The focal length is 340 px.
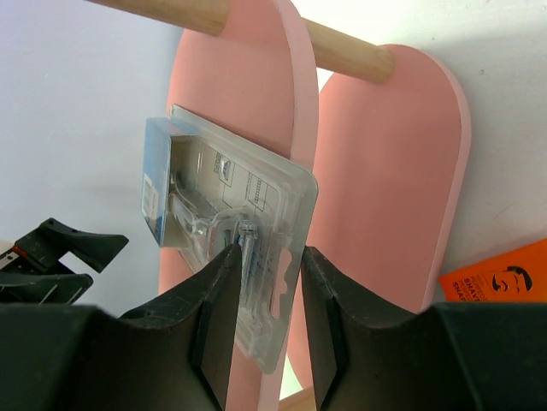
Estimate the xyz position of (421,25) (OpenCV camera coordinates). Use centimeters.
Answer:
(13.5, -16.1, 30.0)

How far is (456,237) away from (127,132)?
68.5 centimetres

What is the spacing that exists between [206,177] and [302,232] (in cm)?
8.1

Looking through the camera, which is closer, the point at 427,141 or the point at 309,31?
the point at 309,31

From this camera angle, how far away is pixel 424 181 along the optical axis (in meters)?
0.277

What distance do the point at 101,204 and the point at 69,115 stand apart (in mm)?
197

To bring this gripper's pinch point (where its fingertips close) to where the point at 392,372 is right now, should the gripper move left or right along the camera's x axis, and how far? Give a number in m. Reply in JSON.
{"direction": "right", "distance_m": 0.019}

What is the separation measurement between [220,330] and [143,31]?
0.770 metres

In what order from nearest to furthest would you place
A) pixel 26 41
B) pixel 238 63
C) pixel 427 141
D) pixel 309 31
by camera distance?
1. pixel 238 63
2. pixel 309 31
3. pixel 427 141
4. pixel 26 41

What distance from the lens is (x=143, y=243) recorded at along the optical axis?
831mm

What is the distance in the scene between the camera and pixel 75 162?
0.696 m

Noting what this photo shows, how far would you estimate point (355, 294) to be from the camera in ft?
0.284

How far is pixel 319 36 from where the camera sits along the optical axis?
246mm

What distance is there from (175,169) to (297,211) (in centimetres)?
11.6

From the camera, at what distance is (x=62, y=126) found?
665mm

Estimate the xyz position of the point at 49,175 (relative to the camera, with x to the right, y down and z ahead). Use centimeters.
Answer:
(-45.1, -5.9, 67.4)

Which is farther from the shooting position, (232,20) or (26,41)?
(26,41)

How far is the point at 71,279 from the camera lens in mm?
357

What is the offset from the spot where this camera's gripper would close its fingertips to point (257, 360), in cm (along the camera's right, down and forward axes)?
(-0.4, 5.6, 1.1)

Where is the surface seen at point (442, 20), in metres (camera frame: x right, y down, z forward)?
(0.146, -0.157, 0.285)

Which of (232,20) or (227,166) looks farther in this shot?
(232,20)

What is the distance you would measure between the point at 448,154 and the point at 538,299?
116 millimetres

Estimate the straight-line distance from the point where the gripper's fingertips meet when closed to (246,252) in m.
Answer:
0.010

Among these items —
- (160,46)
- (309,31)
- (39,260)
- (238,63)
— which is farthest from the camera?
(160,46)

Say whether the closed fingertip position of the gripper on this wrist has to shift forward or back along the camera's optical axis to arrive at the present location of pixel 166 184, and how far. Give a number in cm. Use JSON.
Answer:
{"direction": "forward", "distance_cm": 6.8}

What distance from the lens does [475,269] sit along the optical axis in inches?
9.88

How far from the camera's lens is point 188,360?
63 millimetres
